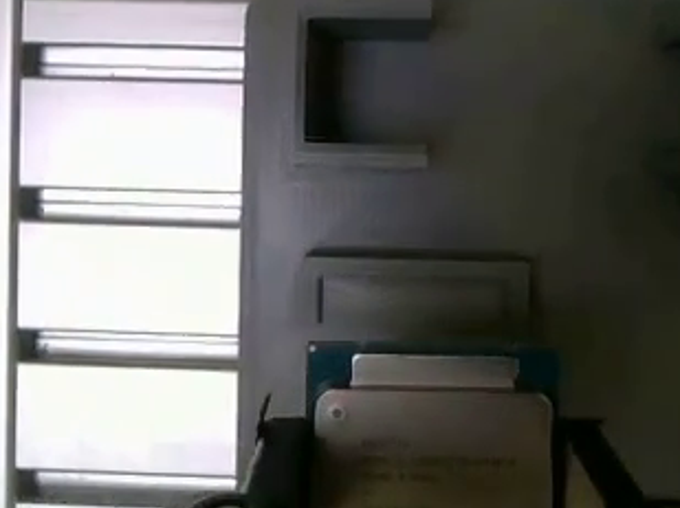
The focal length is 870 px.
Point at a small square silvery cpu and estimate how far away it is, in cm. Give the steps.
Pixel: (432, 454)
Endpoints: (314, 485), (553, 488)
Span in the image = sqrt((553 - 314)^2 + (488 - 485)^2) = 239 px
Actual span ≈ 4.2 cm
Distance from the camera = focal length * actual span / span in the image = 870 * 4.2 / 239 = 15.3 cm
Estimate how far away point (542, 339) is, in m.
0.232
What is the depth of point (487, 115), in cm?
23.0
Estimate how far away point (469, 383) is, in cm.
15.5
